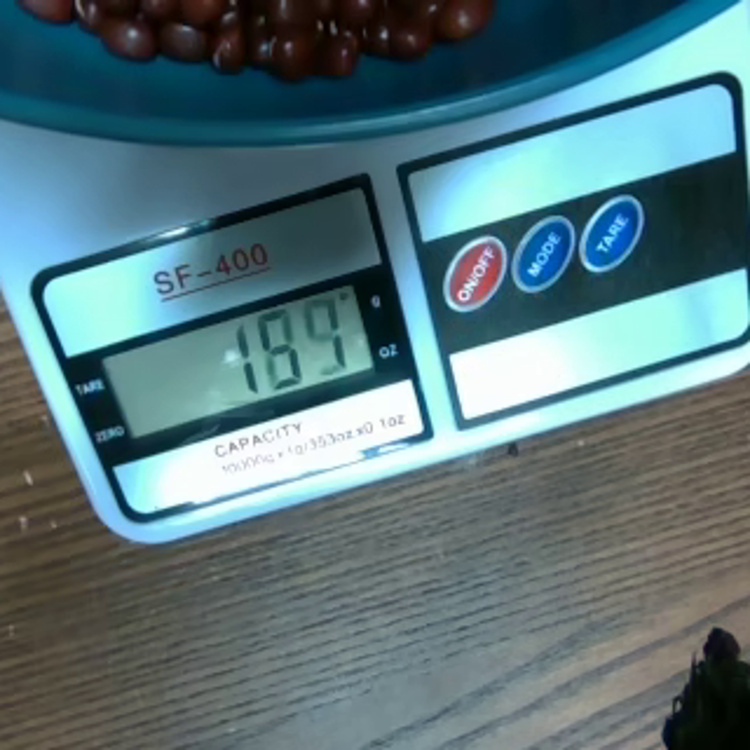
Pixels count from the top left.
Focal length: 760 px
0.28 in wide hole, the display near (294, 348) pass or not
No.
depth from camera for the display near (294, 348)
0.155 m from the camera.
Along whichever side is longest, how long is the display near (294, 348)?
It comes to about 0.053 m.
